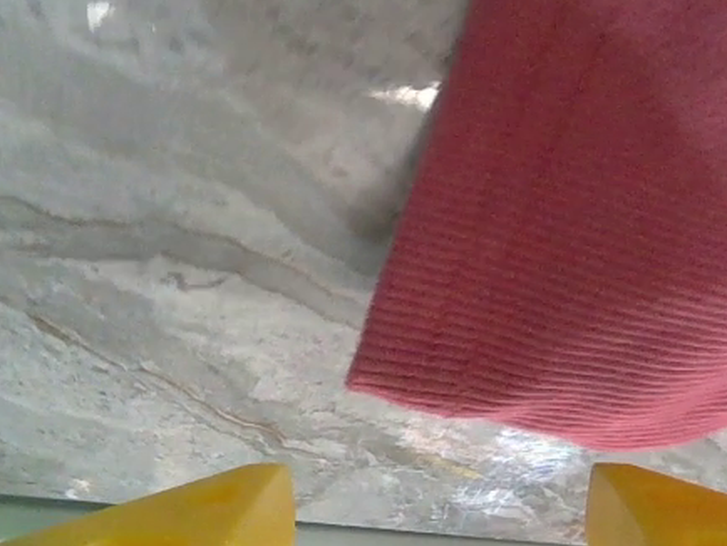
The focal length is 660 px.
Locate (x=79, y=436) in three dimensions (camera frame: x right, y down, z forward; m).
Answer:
(-0.056, 0.032, 0.137)

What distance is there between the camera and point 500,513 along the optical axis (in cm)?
16.5

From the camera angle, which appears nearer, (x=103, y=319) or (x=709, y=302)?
(x=709, y=302)

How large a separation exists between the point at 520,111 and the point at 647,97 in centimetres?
1.7

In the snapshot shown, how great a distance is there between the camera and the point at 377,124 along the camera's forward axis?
3.57 inches

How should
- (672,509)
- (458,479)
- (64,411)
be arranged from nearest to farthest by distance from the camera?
(672,509) → (64,411) → (458,479)

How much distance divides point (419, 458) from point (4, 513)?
0.310ft

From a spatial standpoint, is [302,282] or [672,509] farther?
[302,282]

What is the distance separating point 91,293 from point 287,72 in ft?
0.170

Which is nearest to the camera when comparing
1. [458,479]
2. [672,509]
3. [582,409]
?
[672,509]

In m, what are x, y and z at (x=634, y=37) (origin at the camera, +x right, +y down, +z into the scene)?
(0.034, -0.029, 0.078)

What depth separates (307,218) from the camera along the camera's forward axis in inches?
3.99

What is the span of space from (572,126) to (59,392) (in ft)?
0.338

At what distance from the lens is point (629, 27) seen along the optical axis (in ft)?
0.255

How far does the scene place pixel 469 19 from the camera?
80 millimetres

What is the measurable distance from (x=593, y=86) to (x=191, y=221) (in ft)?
0.201

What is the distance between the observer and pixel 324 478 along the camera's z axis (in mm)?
151

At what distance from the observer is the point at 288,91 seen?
0.087 meters

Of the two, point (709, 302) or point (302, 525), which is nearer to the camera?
point (709, 302)

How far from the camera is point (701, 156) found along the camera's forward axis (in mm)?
84

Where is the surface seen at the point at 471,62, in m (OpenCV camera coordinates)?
(0.014, -0.027, 0.083)

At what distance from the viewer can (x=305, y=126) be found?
91 mm
